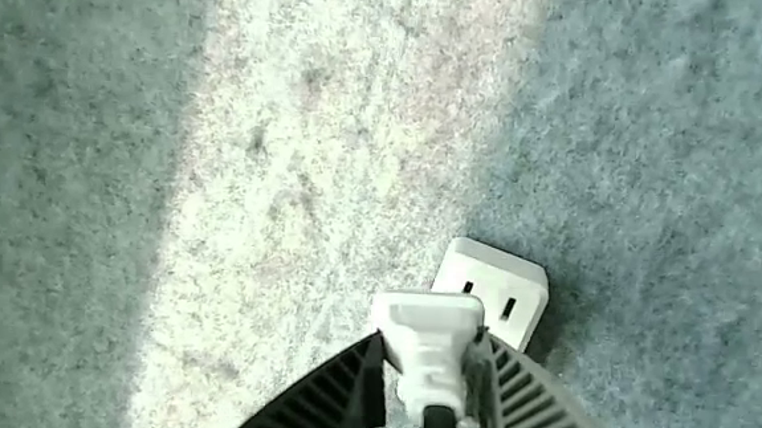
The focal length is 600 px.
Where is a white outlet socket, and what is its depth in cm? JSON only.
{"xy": [492, 294], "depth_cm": 15.8}
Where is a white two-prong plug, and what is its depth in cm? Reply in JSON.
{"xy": [428, 334], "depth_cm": 12.7}
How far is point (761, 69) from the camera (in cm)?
15.5
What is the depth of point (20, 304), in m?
0.205
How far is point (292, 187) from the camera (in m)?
0.181
